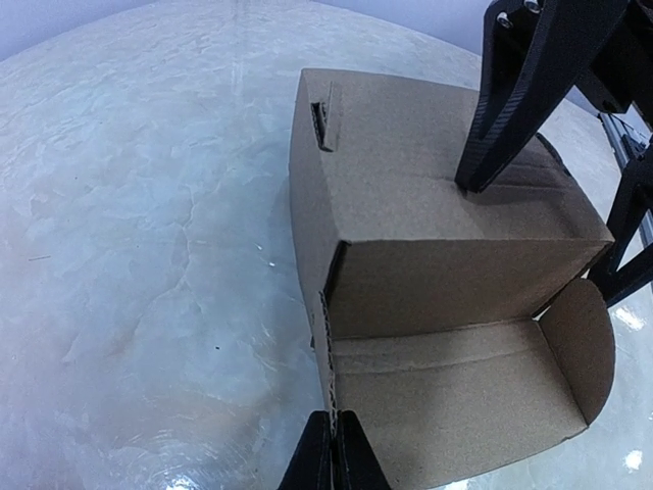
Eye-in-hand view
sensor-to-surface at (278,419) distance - 4.3 inches
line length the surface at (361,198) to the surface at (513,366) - 3.9 inches
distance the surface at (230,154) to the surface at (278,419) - 5.7 inches
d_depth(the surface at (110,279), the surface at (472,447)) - 1.0 inches
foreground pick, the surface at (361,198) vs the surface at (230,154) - the surface at (361,198)
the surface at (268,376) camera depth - 4.7 inches
